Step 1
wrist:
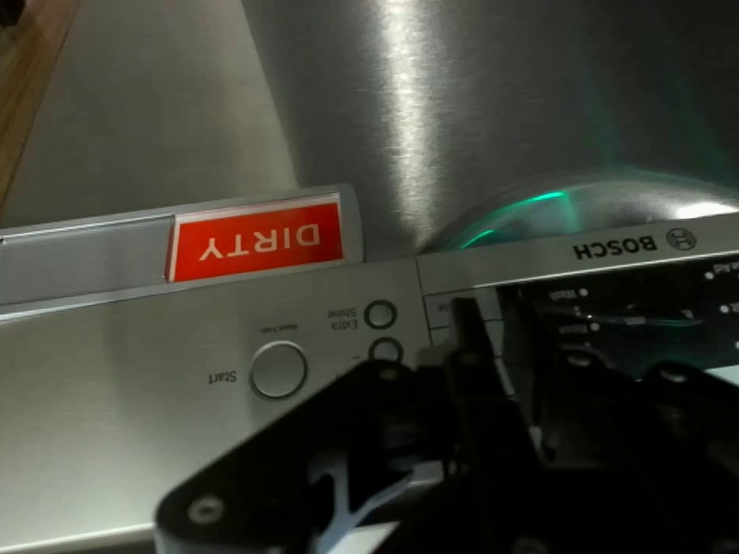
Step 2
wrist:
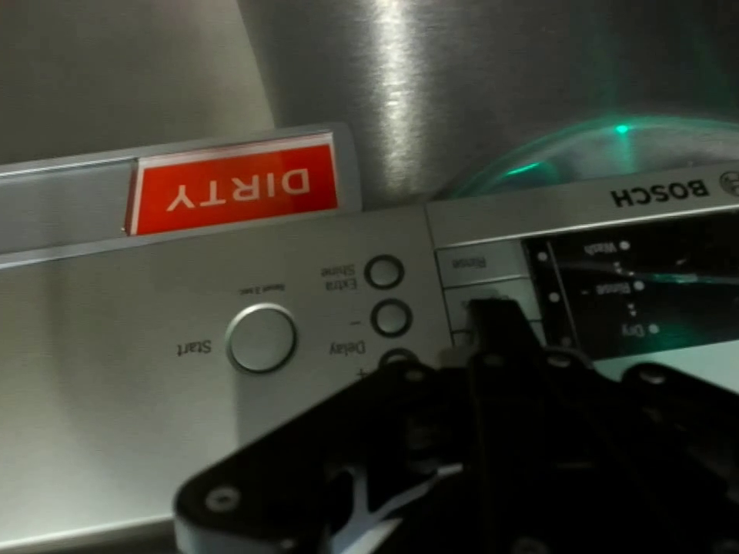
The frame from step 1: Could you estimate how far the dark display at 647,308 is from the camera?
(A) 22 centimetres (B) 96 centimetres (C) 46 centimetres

A

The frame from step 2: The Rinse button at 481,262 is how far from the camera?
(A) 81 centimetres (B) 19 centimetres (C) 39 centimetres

B

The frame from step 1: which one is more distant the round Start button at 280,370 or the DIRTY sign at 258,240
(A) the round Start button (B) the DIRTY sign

B

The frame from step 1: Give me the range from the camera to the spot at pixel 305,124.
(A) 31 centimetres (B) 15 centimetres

A

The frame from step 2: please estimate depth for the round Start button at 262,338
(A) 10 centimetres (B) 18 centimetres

B

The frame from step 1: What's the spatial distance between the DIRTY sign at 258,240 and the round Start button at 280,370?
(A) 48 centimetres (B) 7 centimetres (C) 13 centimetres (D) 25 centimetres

B

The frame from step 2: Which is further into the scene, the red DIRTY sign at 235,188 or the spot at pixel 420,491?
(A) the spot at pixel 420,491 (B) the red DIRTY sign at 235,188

B

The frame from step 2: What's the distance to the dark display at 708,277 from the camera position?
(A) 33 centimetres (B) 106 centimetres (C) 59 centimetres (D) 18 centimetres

D

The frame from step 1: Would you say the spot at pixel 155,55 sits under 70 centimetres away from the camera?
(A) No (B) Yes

B

